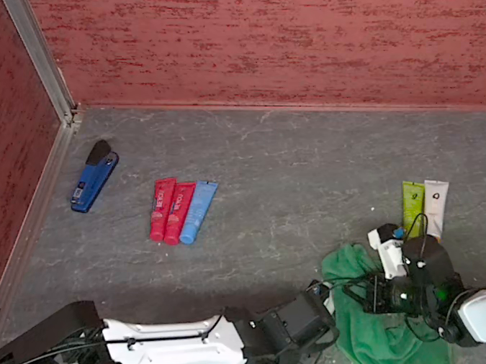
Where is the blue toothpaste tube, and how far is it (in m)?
(203, 197), 1.061 m
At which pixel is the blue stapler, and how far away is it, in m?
(102, 161), 1.122 m
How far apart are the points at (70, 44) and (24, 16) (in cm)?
11.0
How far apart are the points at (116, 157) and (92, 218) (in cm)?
14.8
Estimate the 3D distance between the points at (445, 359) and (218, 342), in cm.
45.4
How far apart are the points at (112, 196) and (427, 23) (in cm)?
74.2
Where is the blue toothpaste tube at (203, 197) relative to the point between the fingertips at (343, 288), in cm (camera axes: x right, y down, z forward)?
-27.4, -15.6, 12.2
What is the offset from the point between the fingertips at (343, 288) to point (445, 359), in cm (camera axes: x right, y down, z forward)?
15.9, 9.6, -8.1
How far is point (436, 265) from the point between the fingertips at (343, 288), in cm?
23.0
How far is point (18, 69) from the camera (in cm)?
107.3
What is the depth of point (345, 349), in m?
0.869
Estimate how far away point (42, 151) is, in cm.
118.3
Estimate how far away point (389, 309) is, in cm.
84.9
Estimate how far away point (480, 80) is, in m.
1.193
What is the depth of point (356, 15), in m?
1.056
